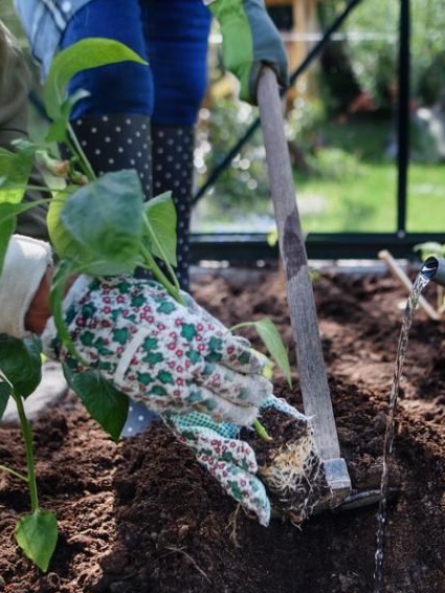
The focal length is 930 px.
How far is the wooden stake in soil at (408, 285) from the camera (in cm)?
263.1
